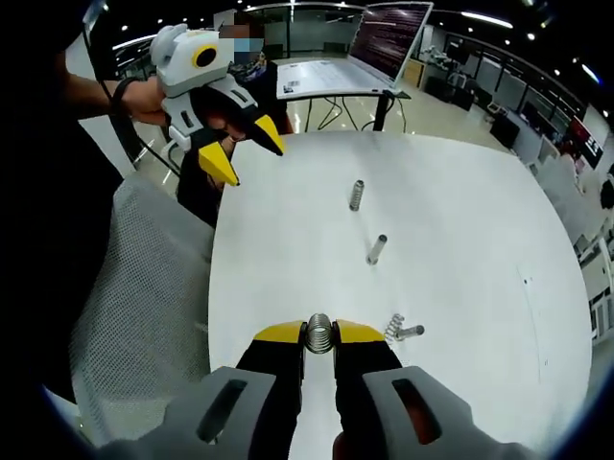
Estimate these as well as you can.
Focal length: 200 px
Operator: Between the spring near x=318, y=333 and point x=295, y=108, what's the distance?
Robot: Approximately 276 centimeters.
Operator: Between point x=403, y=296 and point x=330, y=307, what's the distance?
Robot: Approximately 10 centimeters.
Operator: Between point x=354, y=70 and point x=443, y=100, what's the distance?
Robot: Approximately 458 centimeters.
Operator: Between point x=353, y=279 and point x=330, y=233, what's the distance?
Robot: Approximately 8 centimeters.
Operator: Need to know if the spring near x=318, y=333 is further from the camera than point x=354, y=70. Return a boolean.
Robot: False
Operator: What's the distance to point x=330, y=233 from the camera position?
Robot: Approximately 31 centimeters.
